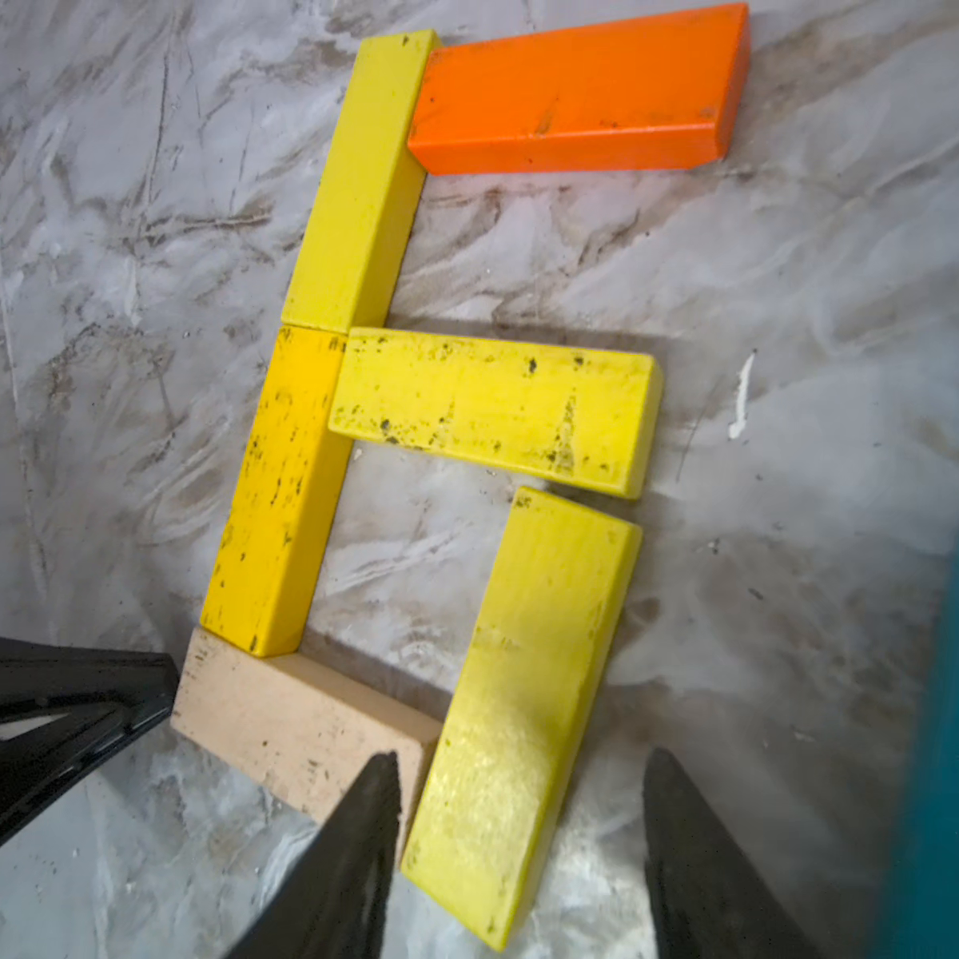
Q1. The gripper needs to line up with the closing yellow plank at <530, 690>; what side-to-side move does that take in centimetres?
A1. 0.1 cm right

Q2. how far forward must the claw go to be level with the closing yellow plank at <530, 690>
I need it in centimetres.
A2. 2.5 cm

